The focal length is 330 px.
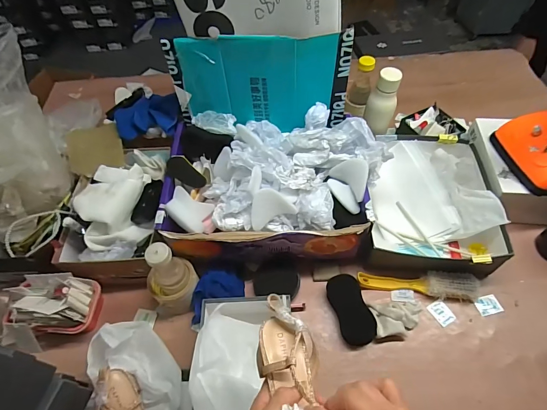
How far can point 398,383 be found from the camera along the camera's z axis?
1.961 ft

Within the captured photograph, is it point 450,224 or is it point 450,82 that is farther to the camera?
point 450,82

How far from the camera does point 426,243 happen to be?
2.319ft

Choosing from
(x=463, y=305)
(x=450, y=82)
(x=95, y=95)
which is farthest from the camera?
(x=95, y=95)

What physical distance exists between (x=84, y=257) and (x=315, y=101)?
560mm

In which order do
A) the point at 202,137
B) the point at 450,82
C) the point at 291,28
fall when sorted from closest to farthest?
the point at 291,28 → the point at 202,137 → the point at 450,82

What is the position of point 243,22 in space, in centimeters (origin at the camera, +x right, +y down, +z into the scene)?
(-5.4, -32.8, 59.9)

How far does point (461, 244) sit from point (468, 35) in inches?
85.34

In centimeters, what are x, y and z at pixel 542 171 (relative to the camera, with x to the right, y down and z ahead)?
(51.7, -6.4, 64.1)

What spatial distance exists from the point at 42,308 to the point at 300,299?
47.4 cm

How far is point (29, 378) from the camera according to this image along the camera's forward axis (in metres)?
0.40

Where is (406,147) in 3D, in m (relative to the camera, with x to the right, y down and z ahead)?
(0.313, -0.134, 0.783)

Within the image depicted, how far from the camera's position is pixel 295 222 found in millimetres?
645

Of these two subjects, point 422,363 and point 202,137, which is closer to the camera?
point 422,363

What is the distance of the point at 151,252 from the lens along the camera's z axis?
54.3 centimetres

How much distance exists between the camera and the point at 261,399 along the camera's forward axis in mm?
355

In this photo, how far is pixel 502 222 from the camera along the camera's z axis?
626mm

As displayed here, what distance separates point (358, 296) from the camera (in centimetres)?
64.0

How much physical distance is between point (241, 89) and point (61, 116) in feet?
1.47

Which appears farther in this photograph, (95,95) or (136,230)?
(95,95)

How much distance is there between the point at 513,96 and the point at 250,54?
2.456 feet

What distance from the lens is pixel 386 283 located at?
67.8 cm

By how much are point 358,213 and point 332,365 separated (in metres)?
0.28
